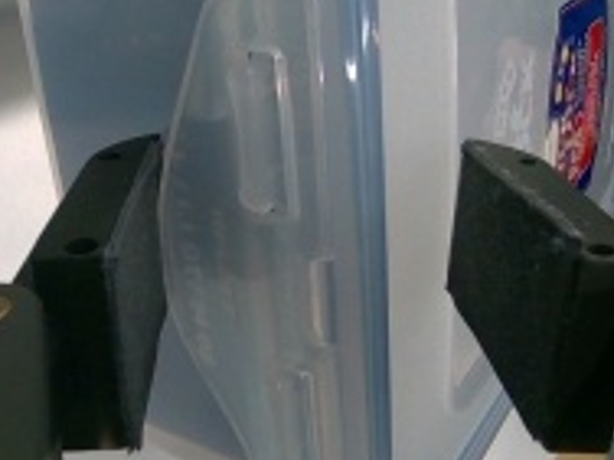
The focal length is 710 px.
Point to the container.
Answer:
(419, 17)

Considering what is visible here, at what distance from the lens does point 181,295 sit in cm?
13.3

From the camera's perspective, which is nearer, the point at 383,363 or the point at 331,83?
the point at 331,83

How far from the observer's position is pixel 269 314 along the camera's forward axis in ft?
0.394

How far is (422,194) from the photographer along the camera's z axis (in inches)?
5.40

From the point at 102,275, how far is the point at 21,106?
183mm

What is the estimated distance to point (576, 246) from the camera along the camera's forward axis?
3.28 inches

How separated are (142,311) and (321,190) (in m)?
0.031

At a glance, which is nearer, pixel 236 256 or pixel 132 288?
pixel 132 288

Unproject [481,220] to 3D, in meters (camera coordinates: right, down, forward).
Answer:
(0.026, -0.002, 0.107)

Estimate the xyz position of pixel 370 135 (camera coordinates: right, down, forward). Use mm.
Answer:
(9, -13, 101)

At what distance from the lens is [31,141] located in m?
0.233

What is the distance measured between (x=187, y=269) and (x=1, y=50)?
0.164 metres

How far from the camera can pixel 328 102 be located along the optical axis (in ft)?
0.324

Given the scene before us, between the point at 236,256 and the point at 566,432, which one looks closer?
the point at 566,432

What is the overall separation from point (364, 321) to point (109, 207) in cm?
4.5

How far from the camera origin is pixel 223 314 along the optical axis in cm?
12.8

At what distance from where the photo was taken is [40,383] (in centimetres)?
6.5
